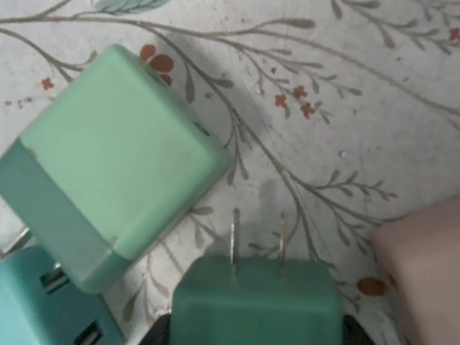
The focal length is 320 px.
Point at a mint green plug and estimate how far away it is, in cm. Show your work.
Pixel: (115, 160)
Edge pixels: (45, 108), (167, 231)
Size in pixels = √((167 − 45)² + (231 − 108)²) = 173 px
Real size ≈ 4.0 cm
Depth = focal length × real size ÷ size in pixels = 320 × 4.0 ÷ 173 = 7.4 cm
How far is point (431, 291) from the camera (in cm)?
7.4
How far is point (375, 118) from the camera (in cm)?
9.8
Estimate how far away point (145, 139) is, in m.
0.077
